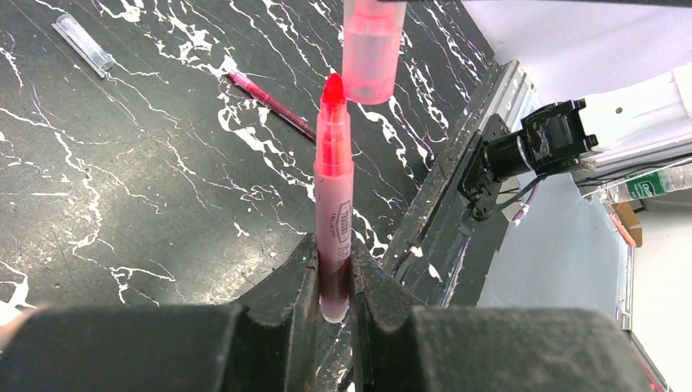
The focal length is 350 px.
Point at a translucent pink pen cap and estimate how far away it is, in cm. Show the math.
Location: (371, 48)
Edge pixels: (342, 51), (397, 53)
Size in pixels = √((397 − 342)² + (53 − 51)²) = 55 px
Real size ≈ 1.2 cm
Depth = focal length × real size / size in pixels = 350 × 1.2 / 55 = 7.6 cm
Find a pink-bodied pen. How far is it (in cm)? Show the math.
Location: (334, 204)
Edge pixels: (316, 198), (352, 198)
Size in pixels = 352 − 316 = 36 px
Real size ≈ 1.1 cm
Depth = focal length × real size / size in pixels = 350 × 1.1 / 36 = 10.7 cm
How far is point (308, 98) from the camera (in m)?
0.368
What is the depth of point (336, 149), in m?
0.091
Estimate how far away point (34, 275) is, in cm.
20.9
